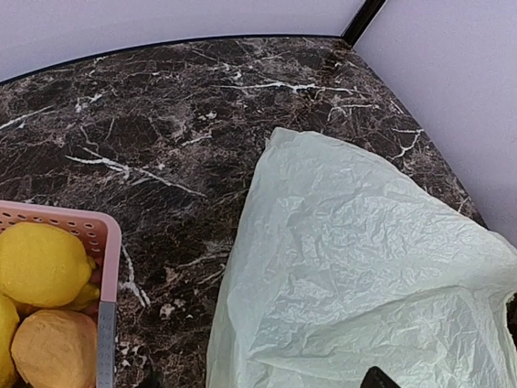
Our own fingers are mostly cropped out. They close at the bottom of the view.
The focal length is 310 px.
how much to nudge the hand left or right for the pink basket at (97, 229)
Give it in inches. 5.0 in to the left
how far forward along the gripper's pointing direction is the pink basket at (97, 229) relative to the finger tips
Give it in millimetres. approximately 134 mm
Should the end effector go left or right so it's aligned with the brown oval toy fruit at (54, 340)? left
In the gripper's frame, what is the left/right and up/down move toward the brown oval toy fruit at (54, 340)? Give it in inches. 5.6 in to the left and 2.3 in down
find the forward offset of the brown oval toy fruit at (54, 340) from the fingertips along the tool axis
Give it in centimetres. approximately 6.1 cm
